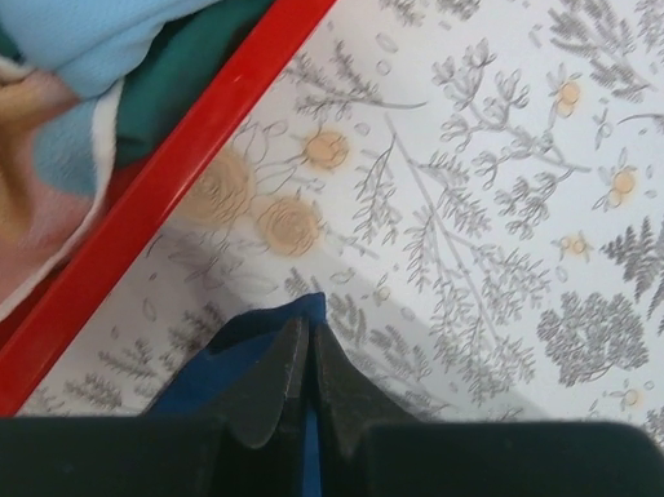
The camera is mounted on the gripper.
The picture puts the surface at x=211, y=131 at a depth of 14.7 cm.
Measured from the camera, the surface at x=255, y=248 is 23.0 cm away.
Of the surface at x=169, y=407 and the surface at x=503, y=156, the one in front from the camera's view is the surface at x=169, y=407.
Measured point to point, the surface at x=547, y=1 and the surface at x=503, y=156 are 8.1 cm apart.
Looking through the camera, the surface at x=563, y=298 is about 27.4 cm away.
The scene depth at the surface at x=632, y=202 is 28.1 cm.
